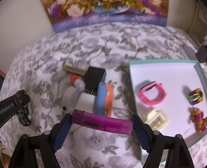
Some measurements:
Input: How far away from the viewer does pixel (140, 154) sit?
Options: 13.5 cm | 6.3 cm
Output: 13.5 cm
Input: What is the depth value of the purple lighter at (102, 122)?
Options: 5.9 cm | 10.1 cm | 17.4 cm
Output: 10.1 cm
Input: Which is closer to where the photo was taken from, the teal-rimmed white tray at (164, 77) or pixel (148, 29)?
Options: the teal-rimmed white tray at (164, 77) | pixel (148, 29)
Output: the teal-rimmed white tray at (164, 77)
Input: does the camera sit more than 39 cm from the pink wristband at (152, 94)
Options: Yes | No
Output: No
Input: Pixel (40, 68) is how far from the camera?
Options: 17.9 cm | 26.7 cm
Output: 26.7 cm
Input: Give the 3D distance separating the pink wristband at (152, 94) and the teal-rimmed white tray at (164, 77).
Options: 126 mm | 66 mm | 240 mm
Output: 66 mm
